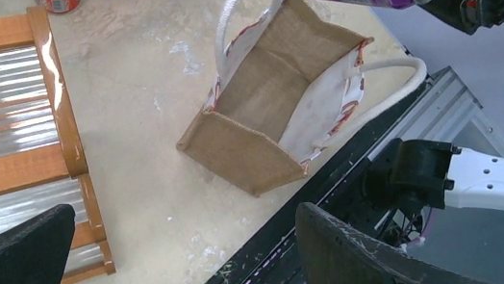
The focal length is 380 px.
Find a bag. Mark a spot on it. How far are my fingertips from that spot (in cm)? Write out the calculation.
Where the fingertips would meet: at (184, 211), depth ≈ 14.8 cm
Bag: at (289, 88), depth ≈ 59.9 cm
Forward = object depth − fingertip depth = 59.9 − 14.8 = 45.1 cm
Right of the fingertips ≈ 14.3 cm
Down from the fingertips ≈ -12.2 cm
Total distance = √(forward² + right² + down²) = √(45.1² + 14.3² + (-12.2)²) = 48.9 cm
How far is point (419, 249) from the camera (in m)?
0.594
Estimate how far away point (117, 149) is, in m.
0.515
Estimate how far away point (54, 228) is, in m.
0.133
